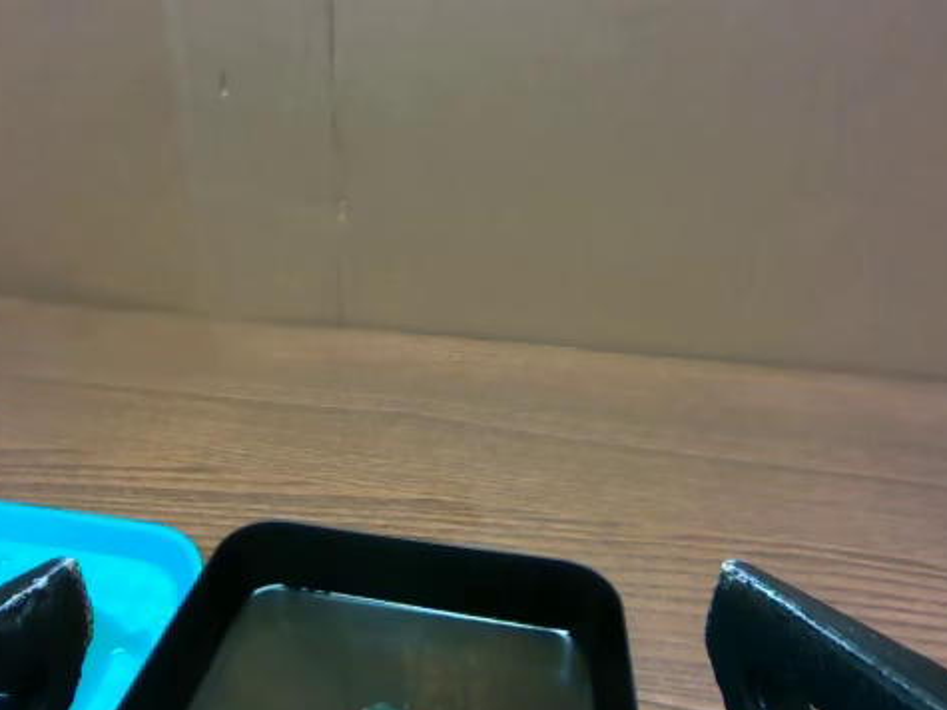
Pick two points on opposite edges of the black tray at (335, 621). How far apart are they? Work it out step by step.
Actual size: about 19.0 cm
Opposite edges: (174, 620), (623, 620)
Apparent size = 623 - 174 = 449 px
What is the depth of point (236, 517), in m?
0.39
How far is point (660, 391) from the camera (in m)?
0.54
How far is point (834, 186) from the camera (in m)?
0.51
